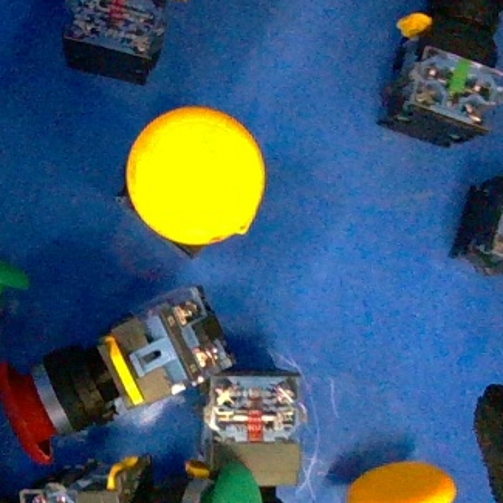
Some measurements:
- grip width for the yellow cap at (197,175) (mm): 36
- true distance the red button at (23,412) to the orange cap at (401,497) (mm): 128
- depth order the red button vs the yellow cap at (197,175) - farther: red button
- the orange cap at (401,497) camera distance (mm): 205
